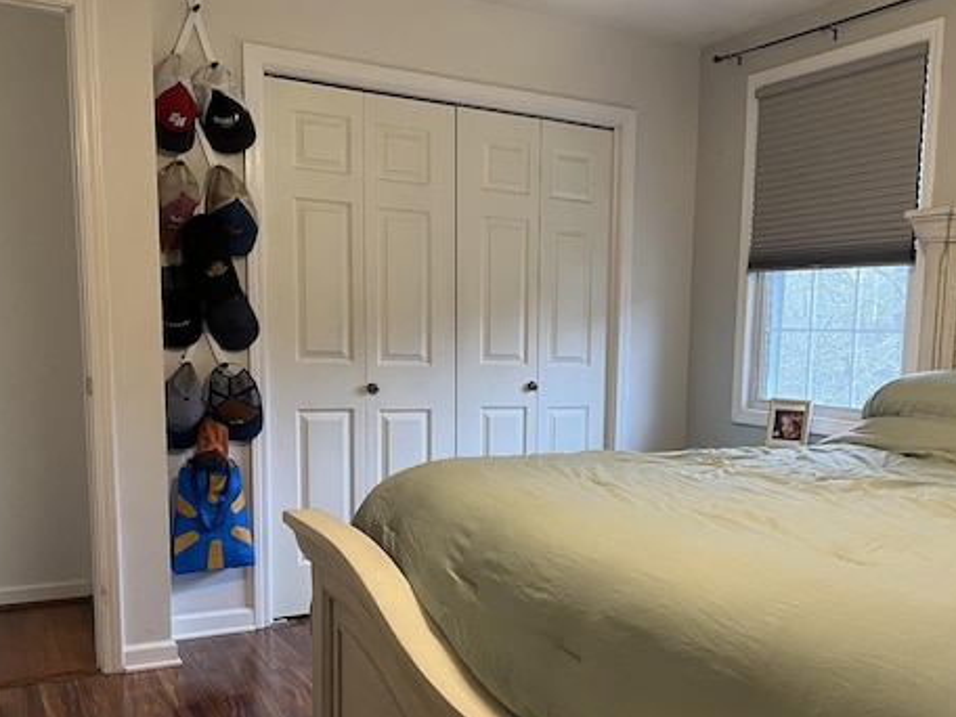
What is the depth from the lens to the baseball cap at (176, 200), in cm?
324.8
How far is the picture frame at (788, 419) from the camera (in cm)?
385.0
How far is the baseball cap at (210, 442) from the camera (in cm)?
335.2
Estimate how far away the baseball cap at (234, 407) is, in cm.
340.8
